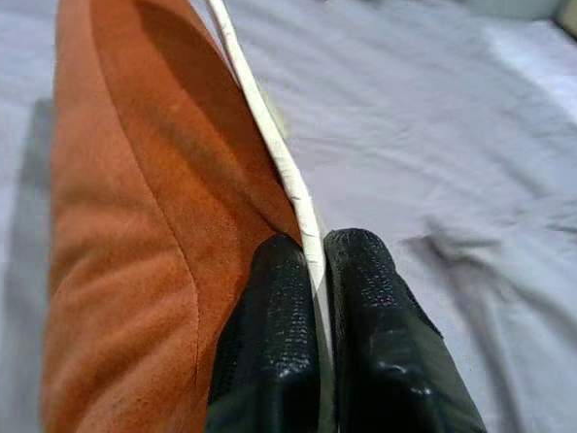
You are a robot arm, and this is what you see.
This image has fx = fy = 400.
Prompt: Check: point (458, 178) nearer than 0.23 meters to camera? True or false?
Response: False.

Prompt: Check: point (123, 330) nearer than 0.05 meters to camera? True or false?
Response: False.

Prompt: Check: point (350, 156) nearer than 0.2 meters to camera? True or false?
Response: False.

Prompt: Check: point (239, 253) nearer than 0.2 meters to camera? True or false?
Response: True.

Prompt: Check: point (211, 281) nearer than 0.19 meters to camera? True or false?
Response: True.

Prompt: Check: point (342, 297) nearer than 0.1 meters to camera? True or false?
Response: True.

